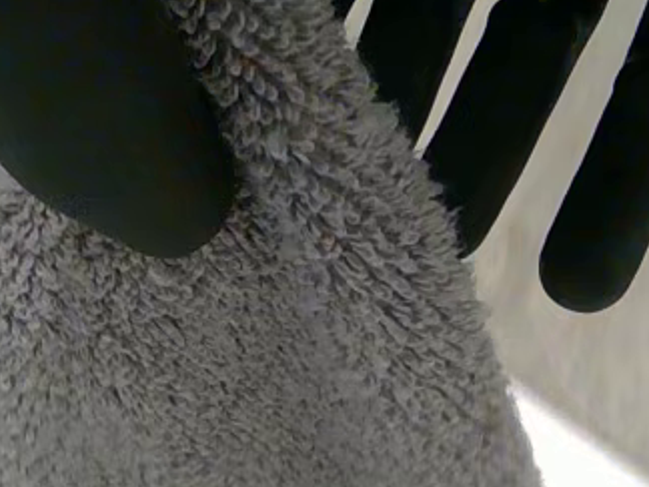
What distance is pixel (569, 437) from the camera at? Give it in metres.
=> 0.629
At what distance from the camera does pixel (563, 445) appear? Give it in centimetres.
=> 60.8
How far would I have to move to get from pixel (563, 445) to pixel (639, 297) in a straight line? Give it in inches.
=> 5.2
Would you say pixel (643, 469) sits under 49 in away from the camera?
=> Yep
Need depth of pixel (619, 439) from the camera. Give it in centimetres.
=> 63.2
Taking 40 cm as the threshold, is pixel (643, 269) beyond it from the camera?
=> Yep
